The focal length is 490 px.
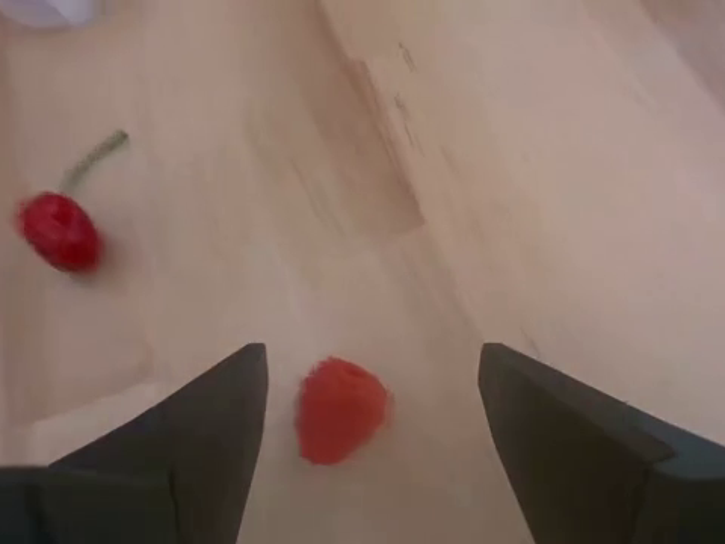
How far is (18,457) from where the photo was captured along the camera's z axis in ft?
0.44

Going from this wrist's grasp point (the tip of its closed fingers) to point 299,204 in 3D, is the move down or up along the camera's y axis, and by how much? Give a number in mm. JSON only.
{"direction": "up", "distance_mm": 42}

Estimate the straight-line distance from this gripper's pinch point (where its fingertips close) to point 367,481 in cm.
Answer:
4.5

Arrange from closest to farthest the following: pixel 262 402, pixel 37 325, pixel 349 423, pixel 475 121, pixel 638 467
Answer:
1. pixel 638 467
2. pixel 262 402
3. pixel 349 423
4. pixel 37 325
5. pixel 475 121

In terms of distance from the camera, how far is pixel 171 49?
0.19 m

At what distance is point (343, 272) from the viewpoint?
155mm

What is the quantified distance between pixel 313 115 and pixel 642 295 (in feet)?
0.40

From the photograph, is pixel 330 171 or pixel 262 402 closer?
pixel 262 402

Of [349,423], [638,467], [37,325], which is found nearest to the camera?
[638,467]

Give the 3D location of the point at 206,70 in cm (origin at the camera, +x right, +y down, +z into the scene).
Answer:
(-6.0, -7.8, 18.6)

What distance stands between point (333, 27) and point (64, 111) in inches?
4.26

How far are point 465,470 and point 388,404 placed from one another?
2.7cm

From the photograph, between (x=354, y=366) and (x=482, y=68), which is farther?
(x=482, y=68)

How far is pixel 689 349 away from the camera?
0.481 ft

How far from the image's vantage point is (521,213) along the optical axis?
16.2 centimetres

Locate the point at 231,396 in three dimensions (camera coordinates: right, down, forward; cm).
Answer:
(-2.1, 2.0, 7.7)

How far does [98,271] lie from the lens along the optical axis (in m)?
0.16

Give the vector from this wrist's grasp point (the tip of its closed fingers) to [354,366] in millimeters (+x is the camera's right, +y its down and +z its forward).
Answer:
(-7, 7, 26)

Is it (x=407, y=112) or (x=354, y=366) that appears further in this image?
(x=407, y=112)

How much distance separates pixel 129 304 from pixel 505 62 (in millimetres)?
158

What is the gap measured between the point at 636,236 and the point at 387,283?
0.08 meters

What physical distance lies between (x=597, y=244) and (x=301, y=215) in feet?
0.31

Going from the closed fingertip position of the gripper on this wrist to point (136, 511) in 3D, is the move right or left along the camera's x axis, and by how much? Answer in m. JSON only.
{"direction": "left", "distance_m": 0.027}

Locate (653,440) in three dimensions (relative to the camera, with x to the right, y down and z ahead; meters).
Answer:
(0.038, 0.022, 0.066)

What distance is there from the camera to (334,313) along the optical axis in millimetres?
151

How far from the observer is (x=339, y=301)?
0.15 meters

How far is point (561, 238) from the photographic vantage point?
15.9 cm
